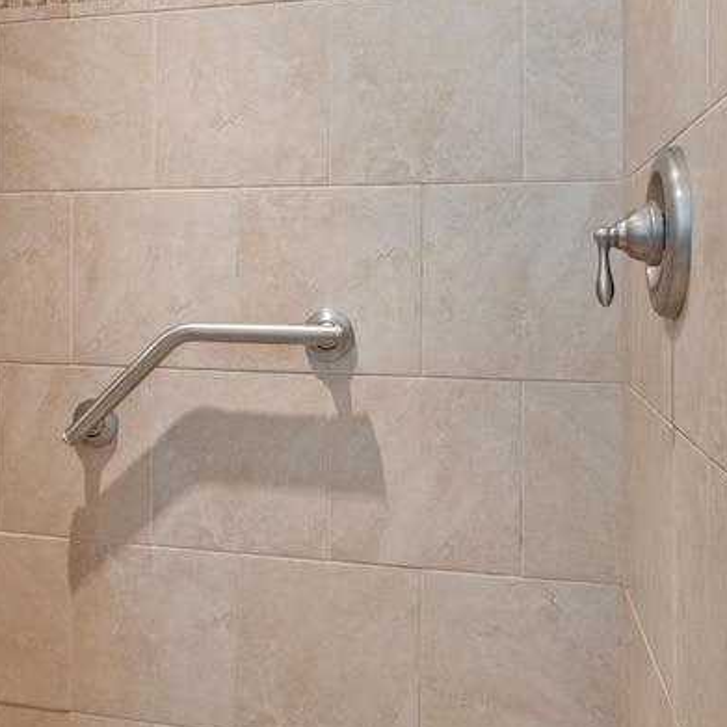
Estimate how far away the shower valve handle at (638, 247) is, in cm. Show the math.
Edge pixels: (656, 204), (601, 306)
Physical size ≈ 12.1 cm
Apparent size = √((656 - 601)² + (306 - 204)²) = 116 px
Focal length ≈ 940 px
Distance = focal length × physical size / apparent size = 940 × 12.1 / 116 = 98.1 cm
